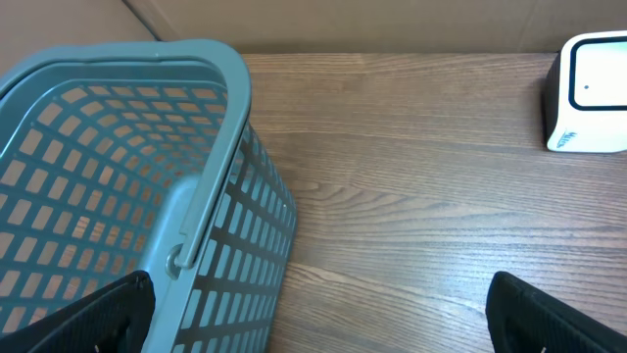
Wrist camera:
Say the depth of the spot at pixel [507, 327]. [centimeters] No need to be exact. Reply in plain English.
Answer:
The spot at pixel [507, 327] lies at roughly 8cm from the camera.
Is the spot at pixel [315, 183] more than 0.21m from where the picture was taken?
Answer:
Yes.
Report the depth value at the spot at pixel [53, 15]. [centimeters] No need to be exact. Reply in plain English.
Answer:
Seen from the camera, the spot at pixel [53, 15] lies at a depth of 57cm.
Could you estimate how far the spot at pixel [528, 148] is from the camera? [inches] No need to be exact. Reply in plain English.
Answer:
The spot at pixel [528, 148] appears at a camera distance of 17in.
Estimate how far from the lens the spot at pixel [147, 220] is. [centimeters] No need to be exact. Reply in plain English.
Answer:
Looking through the camera, the spot at pixel [147, 220] is about 49cm away.
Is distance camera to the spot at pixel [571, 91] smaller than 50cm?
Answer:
Yes.
